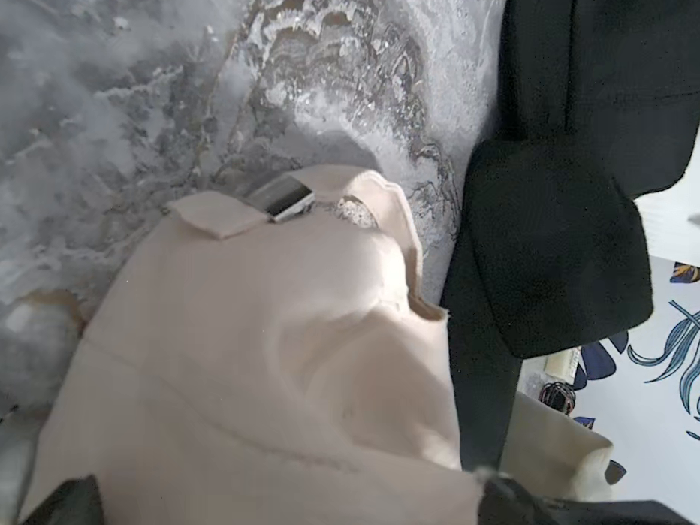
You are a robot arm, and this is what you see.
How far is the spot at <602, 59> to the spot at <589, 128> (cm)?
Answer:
4.1 cm
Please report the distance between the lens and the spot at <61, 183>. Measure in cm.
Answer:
9.4 cm
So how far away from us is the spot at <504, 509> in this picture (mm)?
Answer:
98 mm
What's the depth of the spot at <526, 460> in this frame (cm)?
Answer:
37.9 cm
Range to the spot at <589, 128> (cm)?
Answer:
34.4 cm
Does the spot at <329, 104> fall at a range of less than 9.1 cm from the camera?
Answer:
no
